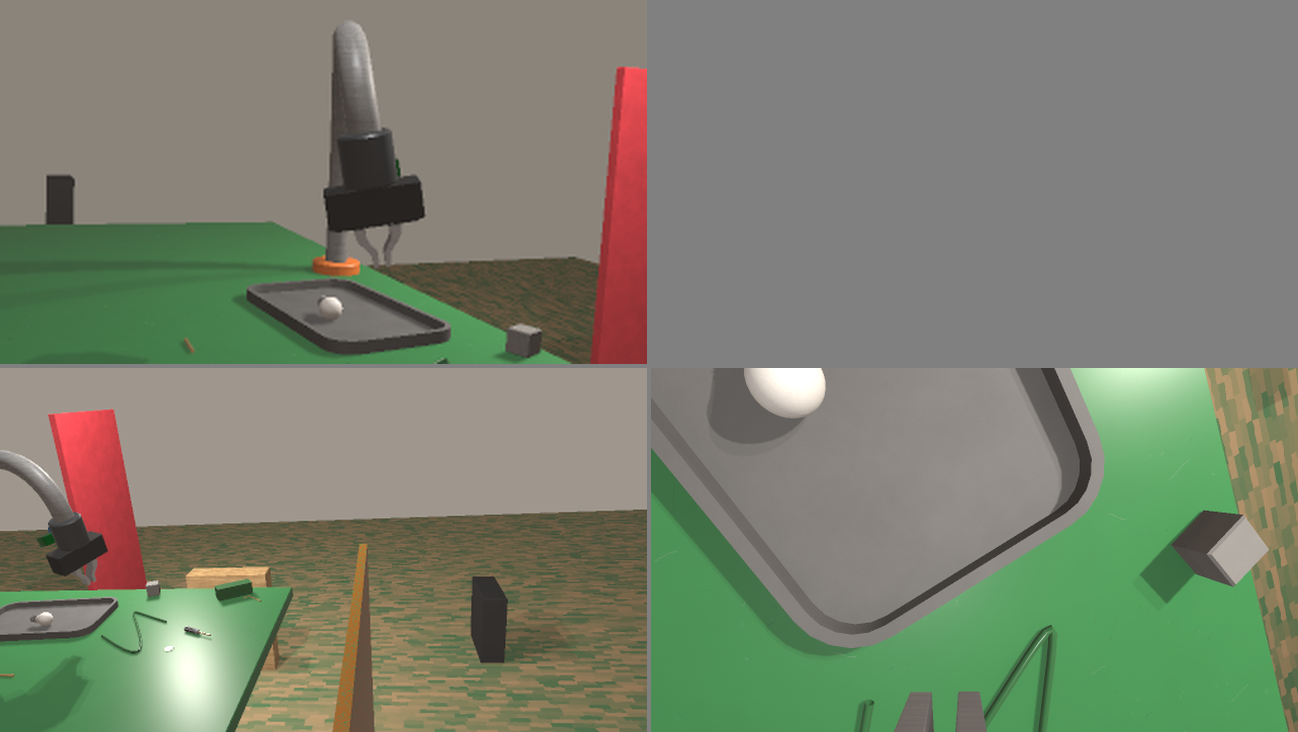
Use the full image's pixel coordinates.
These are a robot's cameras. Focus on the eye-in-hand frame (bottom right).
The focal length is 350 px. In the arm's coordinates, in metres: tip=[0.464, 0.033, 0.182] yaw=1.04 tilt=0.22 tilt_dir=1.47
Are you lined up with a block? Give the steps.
Block: at (1220, 546)
Where the gripper would land: (927, 609)
Gap right in the picture ≈ 0.175 m
Gap up in the picture ≈ 0.032 m
Picture right, in the arm's axes = (cos(yaw), sin(yaw)) = (cos(1.04), sin(1.04)) = (0.506, 0.862)
Picture up, in the arm's axes = (-sin(yaw), cos(yaw)) = (-0.862, 0.506)
Move = gap right · picture right + gap up · picture up = 0.175 · (0.506, 0.862) + 0.032 · (-0.862, 0.506) = (0.061, 0.167) m
Goal = tip + move = (0.464, 0.033) + (0.061, 0.167) = (0.525, 0.200) m
Distance to move = √(0.061² + 0.167²) = 0.178 m
Lined up (within 0.02 m)? 0.178 ≥ 0.02, so no
